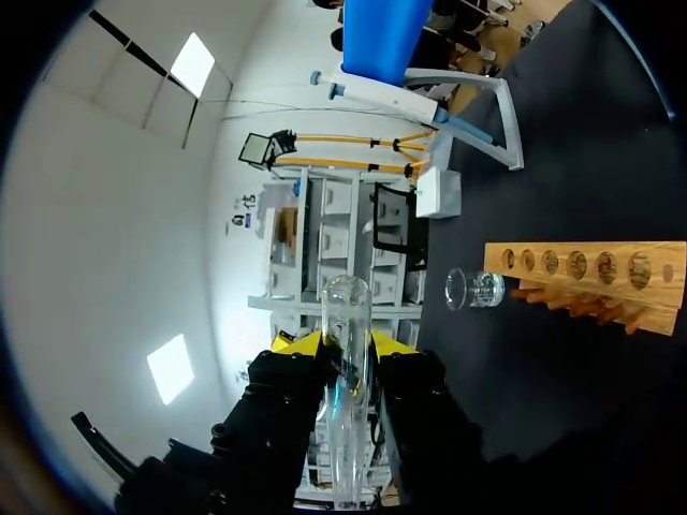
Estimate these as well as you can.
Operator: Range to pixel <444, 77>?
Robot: 0.23 m.
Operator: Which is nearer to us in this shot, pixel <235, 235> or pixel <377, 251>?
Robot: Pixel <377, 251>.
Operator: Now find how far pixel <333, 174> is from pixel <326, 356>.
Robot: 2.02 m.
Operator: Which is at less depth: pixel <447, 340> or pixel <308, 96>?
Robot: Pixel <447, 340>.
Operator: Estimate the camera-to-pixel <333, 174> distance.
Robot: 1.97 m.
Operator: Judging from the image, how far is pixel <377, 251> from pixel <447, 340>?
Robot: 1.30 m.
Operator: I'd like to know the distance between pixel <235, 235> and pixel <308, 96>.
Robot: 1.81 m.
